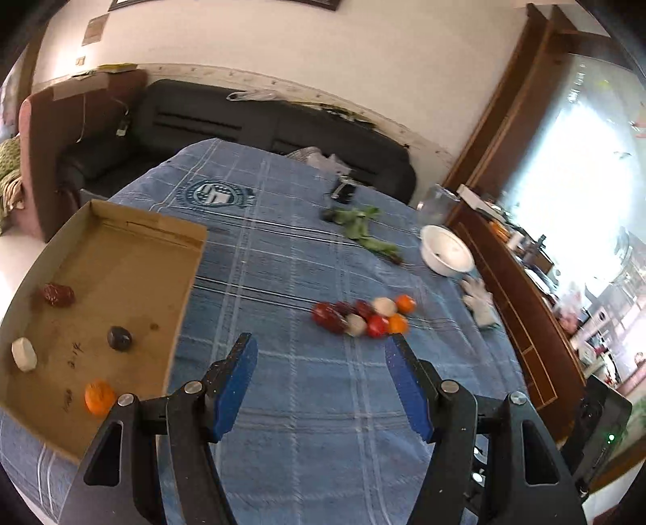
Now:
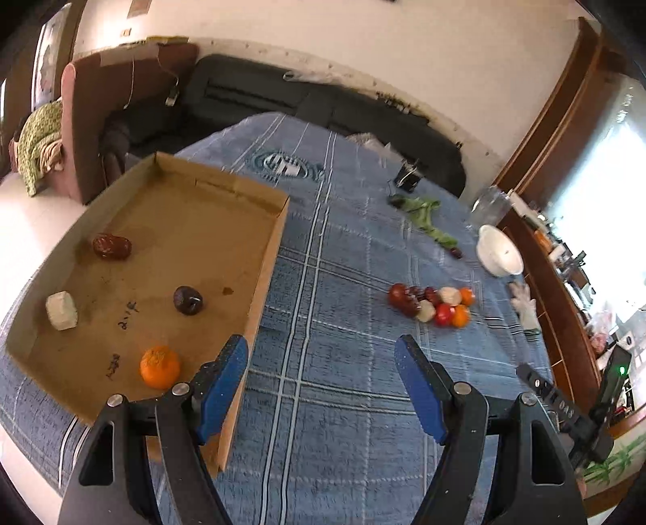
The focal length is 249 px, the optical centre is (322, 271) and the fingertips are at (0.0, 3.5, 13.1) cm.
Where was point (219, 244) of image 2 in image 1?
[146, 283]
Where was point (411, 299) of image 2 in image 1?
[335, 316]
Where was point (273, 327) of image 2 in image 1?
[194, 357]
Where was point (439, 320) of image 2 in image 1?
[372, 333]
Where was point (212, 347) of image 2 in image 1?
[142, 378]
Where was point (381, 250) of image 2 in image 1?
[308, 269]
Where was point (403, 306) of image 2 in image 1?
[328, 324]
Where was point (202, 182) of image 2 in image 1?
[133, 223]
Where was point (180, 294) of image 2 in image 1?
[111, 333]
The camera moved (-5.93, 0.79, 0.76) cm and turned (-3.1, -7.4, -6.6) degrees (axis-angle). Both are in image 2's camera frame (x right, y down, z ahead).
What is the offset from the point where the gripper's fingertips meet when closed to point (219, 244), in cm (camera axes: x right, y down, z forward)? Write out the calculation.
Same point in image 1: (146, 283)
Lens distortion: too large to triangulate
Estimated depth ~ 25.2 cm
Right of the camera ~ -11.1 cm
Down from the camera ~ -3.0 cm
Offset = (right, down, depth) - fingertips = (-11.1, -3.0, 25.2) - (0.0, 3.5, 13.1) = (-11.1, -6.5, 12.1) cm
If I closed now, would that point be between the fingertips? no
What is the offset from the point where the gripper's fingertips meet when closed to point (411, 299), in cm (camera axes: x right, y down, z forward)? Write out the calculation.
Same point in image 1: (335, 316)
Lens distortion: too large to triangulate
Estimated depth ~ 28.7 cm
Right of the camera ~ 10.9 cm
Down from the camera ~ 3.3 cm
Offset = (right, down, depth) - fingertips = (10.9, 3.3, 28.7) - (0.0, 3.5, 13.1) = (10.9, -0.2, 15.6) cm
If I closed now, would that point be between the fingertips? no
